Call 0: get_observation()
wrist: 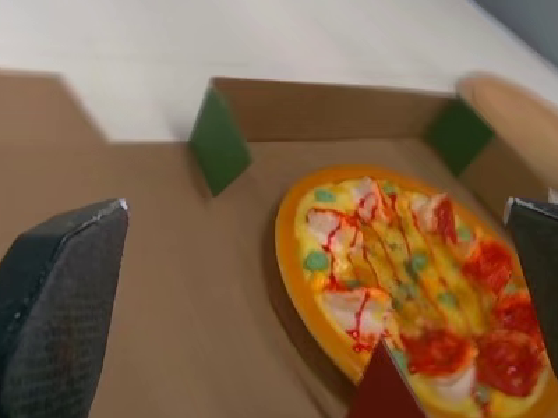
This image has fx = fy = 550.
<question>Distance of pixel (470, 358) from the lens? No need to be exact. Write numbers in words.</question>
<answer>Two hundred fifty-nine millimetres</answer>
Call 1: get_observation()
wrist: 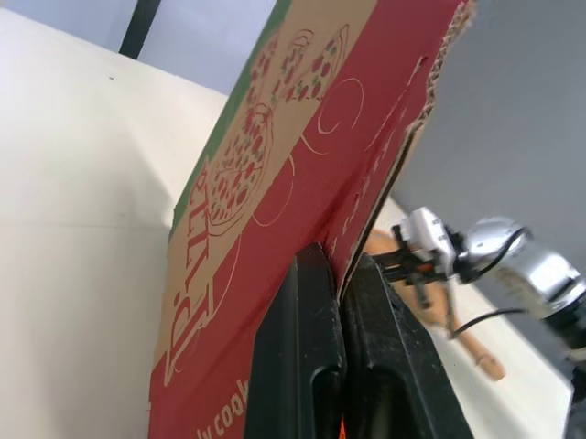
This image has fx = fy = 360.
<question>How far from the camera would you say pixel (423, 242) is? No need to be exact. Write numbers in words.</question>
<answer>Three hundred eighty-nine millimetres</answer>
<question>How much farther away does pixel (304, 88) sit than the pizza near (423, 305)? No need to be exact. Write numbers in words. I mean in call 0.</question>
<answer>Fifty-six millimetres</answer>
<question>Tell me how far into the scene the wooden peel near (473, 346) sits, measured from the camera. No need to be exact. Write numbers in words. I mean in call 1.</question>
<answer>Four hundred ninety-five millimetres</answer>
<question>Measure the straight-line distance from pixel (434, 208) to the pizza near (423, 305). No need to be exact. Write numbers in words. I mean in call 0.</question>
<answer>Seventy-nine millimetres</answer>
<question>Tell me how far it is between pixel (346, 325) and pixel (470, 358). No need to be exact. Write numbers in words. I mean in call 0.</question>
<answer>Sixty-five millimetres</answer>
